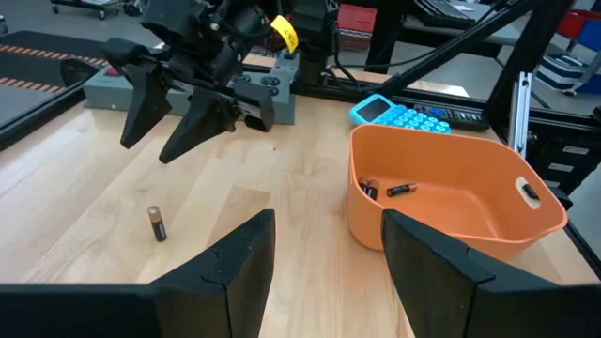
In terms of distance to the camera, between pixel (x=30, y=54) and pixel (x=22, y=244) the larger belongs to pixel (x=30, y=54).
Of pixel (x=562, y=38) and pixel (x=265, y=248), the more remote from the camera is pixel (x=562, y=38).
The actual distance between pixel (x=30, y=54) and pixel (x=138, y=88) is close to 322 centimeters.
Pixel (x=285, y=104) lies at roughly 49 centimeters from the camera.
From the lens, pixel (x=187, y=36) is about 25 centimeters away.
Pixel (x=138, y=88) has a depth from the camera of 29 centimeters.
